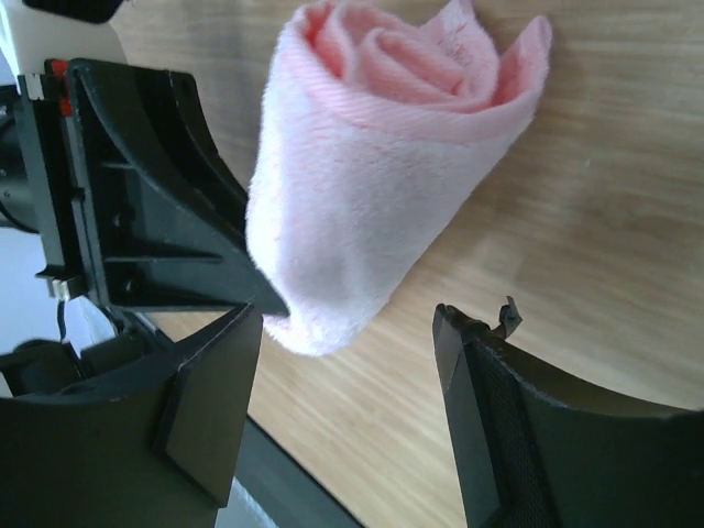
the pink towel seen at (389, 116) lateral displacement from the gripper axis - 0.5 inches right
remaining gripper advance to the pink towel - 0.7 inches
